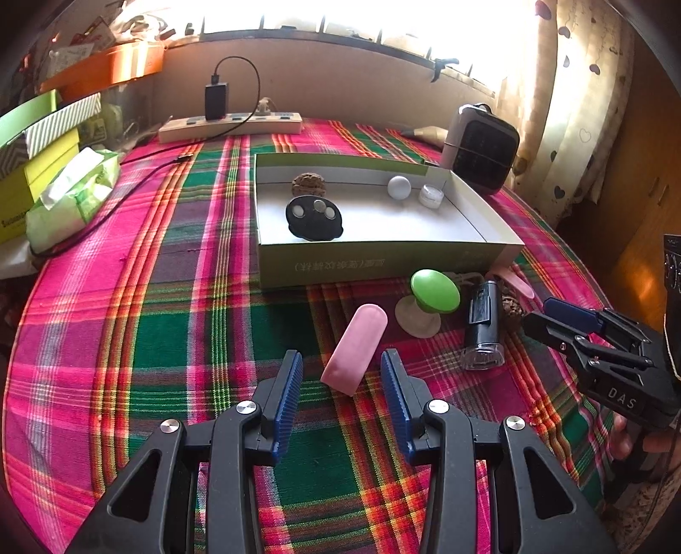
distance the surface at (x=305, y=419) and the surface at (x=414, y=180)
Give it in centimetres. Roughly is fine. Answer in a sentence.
The surface at (x=414, y=180) lies at a distance from the surface at (x=305, y=419) of about 28 centimetres.
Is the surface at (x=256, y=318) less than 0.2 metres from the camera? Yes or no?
Yes.
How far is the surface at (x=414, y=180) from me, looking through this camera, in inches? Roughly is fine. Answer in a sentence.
The camera sees the surface at (x=414, y=180) at a depth of 11 inches.
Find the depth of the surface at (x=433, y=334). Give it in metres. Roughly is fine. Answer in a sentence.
Measured from the camera, the surface at (x=433, y=334) is 0.16 metres away.
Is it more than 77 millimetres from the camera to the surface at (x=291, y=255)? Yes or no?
Yes.
